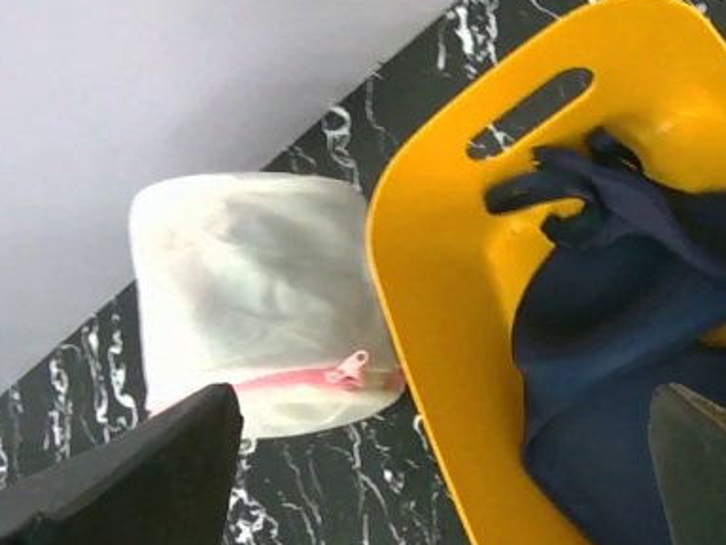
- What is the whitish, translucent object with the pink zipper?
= A zippered laundry bag
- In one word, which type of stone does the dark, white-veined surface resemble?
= Marble
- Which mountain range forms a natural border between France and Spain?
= The Pyrenees
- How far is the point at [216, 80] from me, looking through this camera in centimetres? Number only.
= 53.1
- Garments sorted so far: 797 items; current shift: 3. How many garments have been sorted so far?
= A total of 797 garments have been sorted so far.
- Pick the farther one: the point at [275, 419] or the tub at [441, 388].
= point at [275, 419]
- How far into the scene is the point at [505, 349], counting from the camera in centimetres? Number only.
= 43.9
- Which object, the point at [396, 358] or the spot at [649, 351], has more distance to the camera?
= point at [396, 358]
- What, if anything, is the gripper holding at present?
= The gripper is not holding anything.
